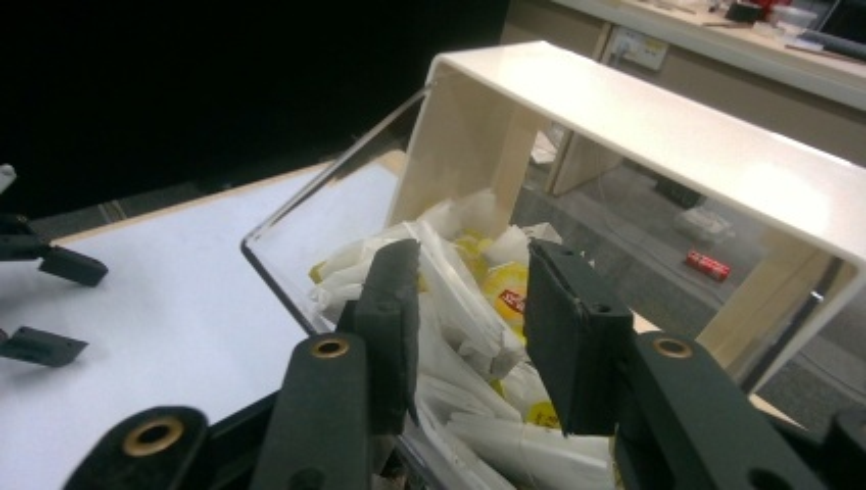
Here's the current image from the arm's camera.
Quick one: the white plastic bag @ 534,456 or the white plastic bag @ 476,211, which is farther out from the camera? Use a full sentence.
Comparing the white plastic bag @ 534,456 and the white plastic bag @ 476,211, the more distant object is the white plastic bag @ 476,211.

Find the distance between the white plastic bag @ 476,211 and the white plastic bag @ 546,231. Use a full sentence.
The distance from the white plastic bag @ 476,211 to the white plastic bag @ 546,231 is 1.3 inches.

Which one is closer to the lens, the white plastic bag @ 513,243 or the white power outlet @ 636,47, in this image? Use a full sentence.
In the depth comparison of the white plastic bag @ 513,243 and the white power outlet @ 636,47, the closer one is the white plastic bag.

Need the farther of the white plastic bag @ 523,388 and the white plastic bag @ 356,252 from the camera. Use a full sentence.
Of the white plastic bag @ 523,388 and the white plastic bag @ 356,252, the more distant from the viewpoint is the white plastic bag @ 356,252.

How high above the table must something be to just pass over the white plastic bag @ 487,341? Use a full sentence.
Measured up from the table, the highest point of the white plastic bag @ 487,341 is at 8.9 inches.

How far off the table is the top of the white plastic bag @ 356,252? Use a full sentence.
The top of the white plastic bag @ 356,252 is 8.0 inches above the table.

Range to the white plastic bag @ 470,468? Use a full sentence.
The white plastic bag @ 470,468 has a depth from the camera of 4.3 inches.

